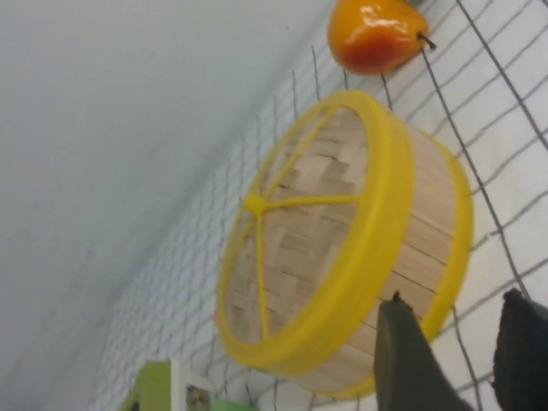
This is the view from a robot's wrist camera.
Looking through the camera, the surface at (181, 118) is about 87.9 cm away.
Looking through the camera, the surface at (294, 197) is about 38.1 cm away.
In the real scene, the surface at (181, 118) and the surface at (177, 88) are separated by 5.5 cm, point to point.
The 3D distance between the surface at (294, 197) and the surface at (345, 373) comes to 12.7 cm.
